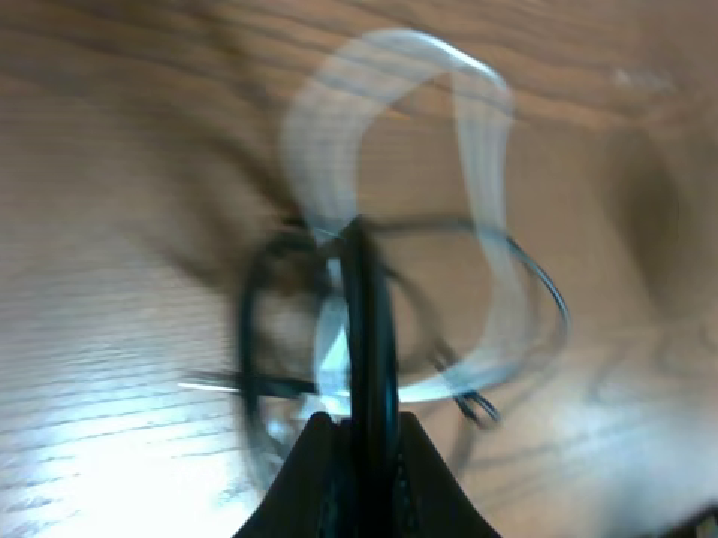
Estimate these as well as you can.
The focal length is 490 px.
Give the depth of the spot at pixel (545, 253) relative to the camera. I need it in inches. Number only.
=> 13.9
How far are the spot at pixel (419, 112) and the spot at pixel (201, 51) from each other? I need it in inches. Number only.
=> 5.0
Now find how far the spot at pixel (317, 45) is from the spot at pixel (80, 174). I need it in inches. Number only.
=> 5.3
